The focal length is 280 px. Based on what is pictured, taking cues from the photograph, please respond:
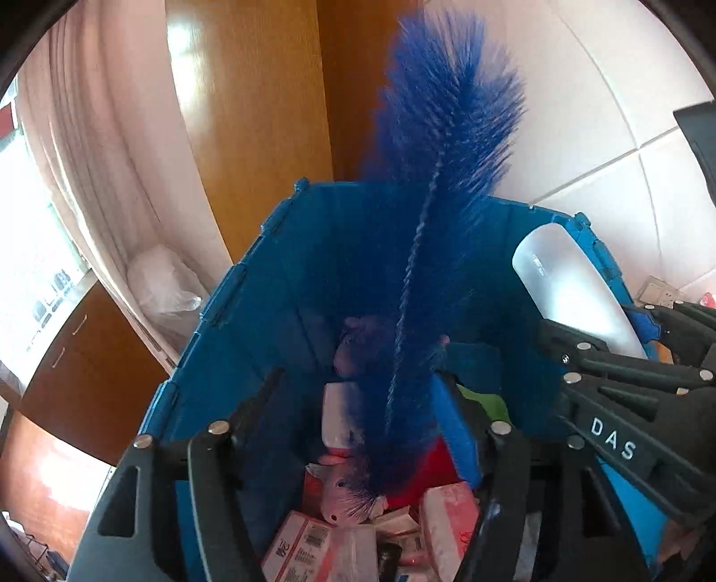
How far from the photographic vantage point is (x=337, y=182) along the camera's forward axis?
1.159ft

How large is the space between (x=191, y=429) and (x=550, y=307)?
0.25 m

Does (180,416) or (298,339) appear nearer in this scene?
(180,416)

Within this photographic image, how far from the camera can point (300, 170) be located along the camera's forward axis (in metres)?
0.38

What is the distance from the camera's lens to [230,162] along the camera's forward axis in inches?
15.84

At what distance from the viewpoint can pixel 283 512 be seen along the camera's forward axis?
0.897 ft

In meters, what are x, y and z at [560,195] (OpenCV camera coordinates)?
(0.378, -0.199, 0.378)

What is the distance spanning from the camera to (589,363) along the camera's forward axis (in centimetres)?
7.2

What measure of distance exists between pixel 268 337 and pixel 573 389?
0.26 m

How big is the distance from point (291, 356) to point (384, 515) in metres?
0.23

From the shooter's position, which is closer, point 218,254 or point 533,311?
point 533,311

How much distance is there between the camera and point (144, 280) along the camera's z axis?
73.5 cm

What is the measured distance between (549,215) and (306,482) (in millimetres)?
511

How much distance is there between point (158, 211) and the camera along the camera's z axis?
33.07 inches

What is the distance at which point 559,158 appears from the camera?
0.33 meters

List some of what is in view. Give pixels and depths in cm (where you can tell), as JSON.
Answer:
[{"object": "blue brush", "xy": [441, 147]}, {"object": "blue crate", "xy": [250, 287], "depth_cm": 23.9}]

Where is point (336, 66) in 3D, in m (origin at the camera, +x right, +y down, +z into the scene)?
(-0.027, -0.313, 0.263)

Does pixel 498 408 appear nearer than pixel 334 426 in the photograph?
No
